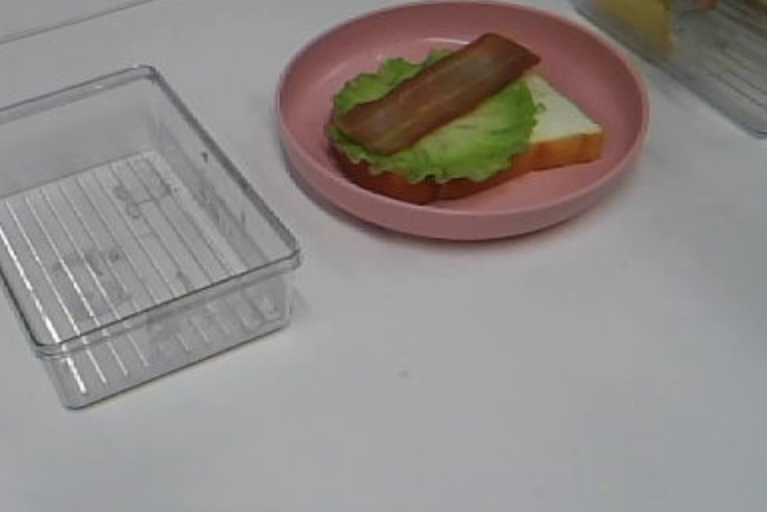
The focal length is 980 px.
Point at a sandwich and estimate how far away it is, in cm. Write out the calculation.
Pixel: (454, 123)
Opposite edges: (332, 150), (561, 94)
Size in pixels = sqrt((561 - 332)**2 + (150 - 94)**2) = 236 px
Real size ~ 13.8 cm
Depth = focal length * real size / size in pixels = 980 * 13.8 / 236 = 57.3 cm
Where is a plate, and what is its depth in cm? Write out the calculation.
Pixel: (582, 63)
Opposite edges: (278, 120), (646, 120)
Size in pixels = 646 - 278 = 368 px
Real size ~ 20.4 cm
Depth = focal length * real size / size in pixels = 980 * 20.4 / 368 = 54.3 cm
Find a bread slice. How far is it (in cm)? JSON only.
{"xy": [564, 133], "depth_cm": 54.8}
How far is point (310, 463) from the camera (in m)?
0.441
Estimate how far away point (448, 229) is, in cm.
51.5
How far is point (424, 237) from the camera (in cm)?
53.6
